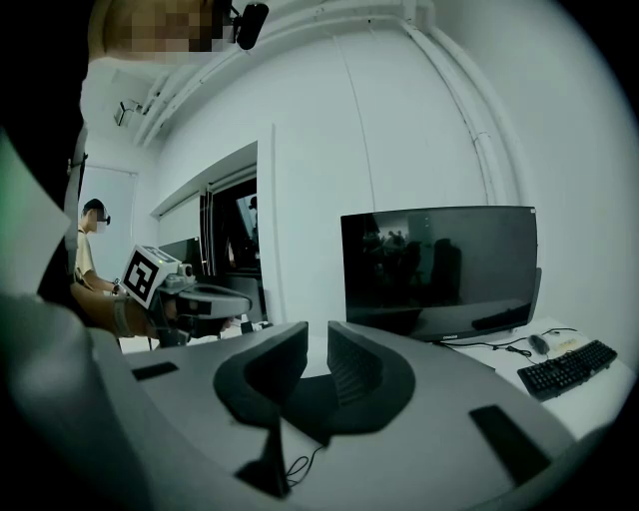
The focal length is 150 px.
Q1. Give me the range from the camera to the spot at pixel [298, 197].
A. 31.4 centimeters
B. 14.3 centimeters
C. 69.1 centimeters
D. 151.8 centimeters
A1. C.

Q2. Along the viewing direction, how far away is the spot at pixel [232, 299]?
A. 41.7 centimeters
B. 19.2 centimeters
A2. B.

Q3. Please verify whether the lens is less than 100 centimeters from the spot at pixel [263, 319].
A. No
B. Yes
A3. B.

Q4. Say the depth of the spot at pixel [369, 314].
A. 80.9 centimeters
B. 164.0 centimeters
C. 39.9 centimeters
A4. C.

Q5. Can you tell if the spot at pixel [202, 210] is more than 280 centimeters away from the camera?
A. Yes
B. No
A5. B.

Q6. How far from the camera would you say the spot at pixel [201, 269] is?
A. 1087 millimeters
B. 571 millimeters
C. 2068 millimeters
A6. B.

